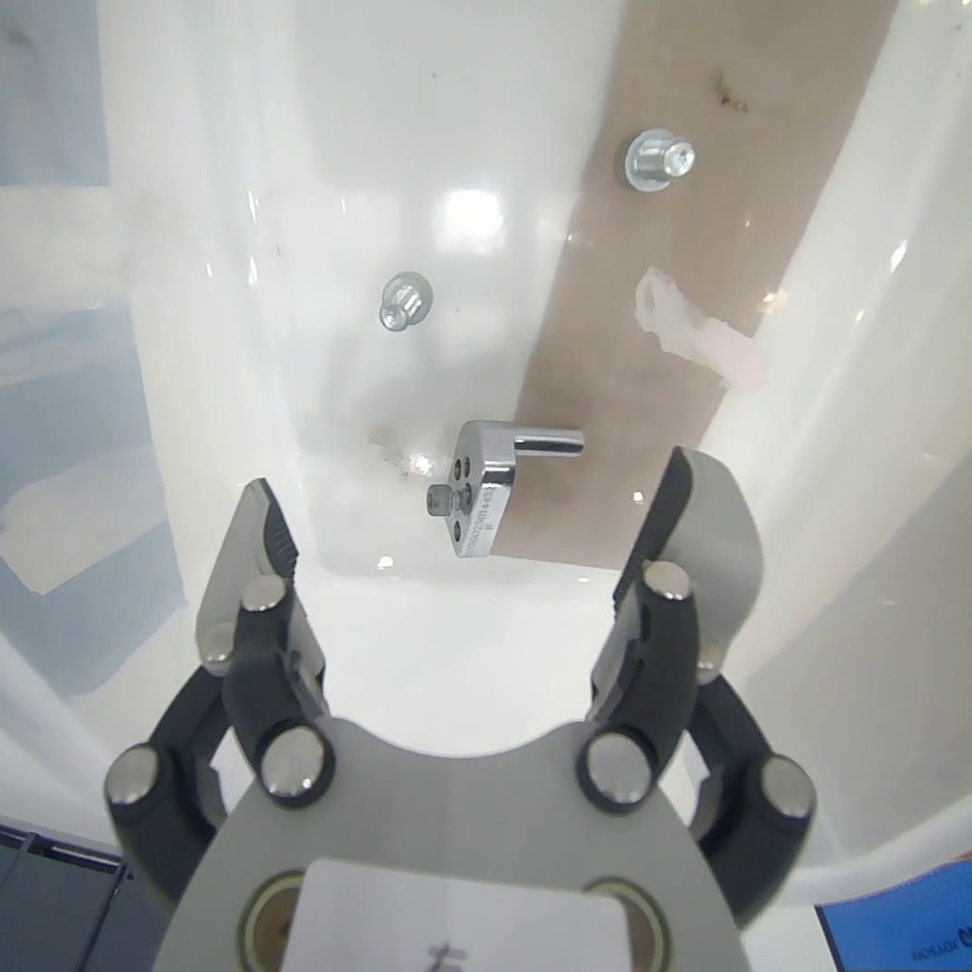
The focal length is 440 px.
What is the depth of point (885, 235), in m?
0.108
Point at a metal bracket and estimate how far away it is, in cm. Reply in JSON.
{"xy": [491, 458], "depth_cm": 12.6}
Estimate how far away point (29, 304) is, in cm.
11.8
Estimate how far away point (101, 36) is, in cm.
8.5
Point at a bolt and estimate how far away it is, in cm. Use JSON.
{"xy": [404, 304], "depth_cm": 11.7}
